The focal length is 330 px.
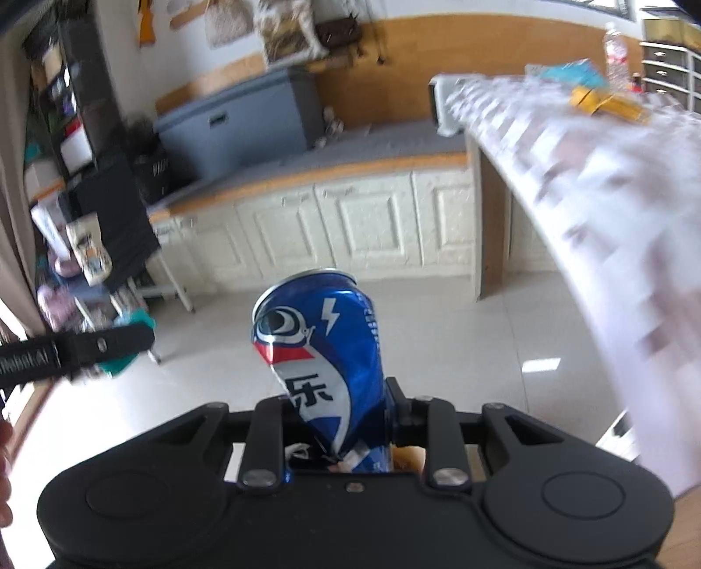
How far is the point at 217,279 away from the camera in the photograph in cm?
147.0

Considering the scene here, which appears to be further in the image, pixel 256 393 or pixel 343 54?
pixel 343 54

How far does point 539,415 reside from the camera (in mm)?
738

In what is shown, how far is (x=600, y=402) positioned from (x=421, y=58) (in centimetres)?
151.4

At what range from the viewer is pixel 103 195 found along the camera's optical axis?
870 mm

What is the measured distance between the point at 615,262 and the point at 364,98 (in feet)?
5.06

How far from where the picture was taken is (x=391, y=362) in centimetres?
100.3

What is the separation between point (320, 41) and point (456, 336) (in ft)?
4.44

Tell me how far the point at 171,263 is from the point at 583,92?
1694mm

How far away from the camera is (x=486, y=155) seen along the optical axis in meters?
0.82

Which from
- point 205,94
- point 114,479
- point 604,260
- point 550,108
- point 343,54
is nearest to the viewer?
point 114,479

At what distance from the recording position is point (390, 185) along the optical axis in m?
1.05

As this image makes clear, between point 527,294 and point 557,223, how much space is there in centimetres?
101.0

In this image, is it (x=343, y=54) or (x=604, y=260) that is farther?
(x=343, y=54)

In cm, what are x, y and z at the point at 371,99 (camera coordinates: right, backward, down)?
(6.0, -132.2, -97.1)

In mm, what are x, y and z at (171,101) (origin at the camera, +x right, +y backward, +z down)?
(-1082, -1385, -1178)

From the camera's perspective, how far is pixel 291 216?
1.19 meters

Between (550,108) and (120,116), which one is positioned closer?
(550,108)

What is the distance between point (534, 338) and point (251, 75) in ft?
5.63

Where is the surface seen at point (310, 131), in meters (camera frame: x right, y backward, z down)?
(-0.200, -1.212, -0.720)

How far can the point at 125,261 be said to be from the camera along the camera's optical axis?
3.337 ft

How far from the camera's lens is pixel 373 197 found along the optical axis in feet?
3.58

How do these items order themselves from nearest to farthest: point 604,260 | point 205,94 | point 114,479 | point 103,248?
point 114,479 → point 604,260 → point 103,248 → point 205,94
